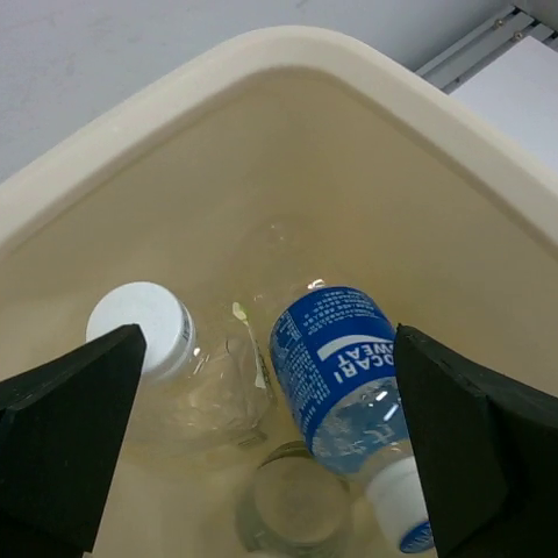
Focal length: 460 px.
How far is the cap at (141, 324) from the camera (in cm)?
18.4
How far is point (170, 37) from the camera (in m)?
0.327
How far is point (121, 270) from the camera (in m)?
0.215
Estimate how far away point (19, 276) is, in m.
0.172
